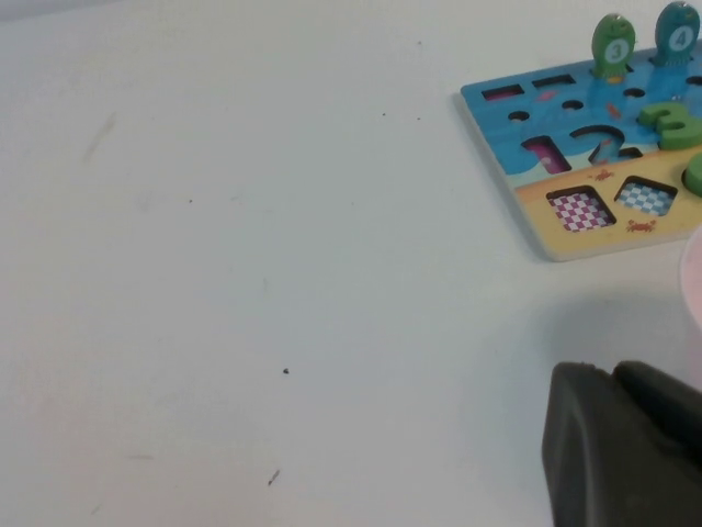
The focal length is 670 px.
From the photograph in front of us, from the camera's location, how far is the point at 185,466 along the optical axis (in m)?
0.26

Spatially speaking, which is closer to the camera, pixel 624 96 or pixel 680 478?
pixel 680 478

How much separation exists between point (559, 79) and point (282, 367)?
0.910 feet

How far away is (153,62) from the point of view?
1.919 feet

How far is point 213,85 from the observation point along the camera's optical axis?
20.87 inches

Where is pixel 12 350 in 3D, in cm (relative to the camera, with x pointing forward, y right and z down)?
(33.0, -16.7, 4.0)

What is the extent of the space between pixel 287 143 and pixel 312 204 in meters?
0.08

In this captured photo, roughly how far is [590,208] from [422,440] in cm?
15.9

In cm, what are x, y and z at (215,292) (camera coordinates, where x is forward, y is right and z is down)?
(33.9, -7.0, 1.2)

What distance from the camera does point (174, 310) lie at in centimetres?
33.4

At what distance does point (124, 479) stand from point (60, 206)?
0.737ft

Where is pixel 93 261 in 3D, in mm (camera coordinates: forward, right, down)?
(376, -145, -4)

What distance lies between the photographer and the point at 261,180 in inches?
16.25

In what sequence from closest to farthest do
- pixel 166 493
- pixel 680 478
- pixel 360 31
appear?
pixel 680 478 → pixel 166 493 → pixel 360 31

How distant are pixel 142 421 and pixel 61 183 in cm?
23.0

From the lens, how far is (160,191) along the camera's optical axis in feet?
1.38

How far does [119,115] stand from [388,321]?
1.046 feet

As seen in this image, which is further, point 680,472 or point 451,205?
point 451,205

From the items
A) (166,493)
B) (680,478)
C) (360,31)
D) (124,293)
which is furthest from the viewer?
(360,31)

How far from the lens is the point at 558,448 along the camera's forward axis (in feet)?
0.36

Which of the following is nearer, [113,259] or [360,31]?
[113,259]

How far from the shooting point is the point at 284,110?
1.568ft

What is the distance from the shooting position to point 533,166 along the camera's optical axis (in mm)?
371
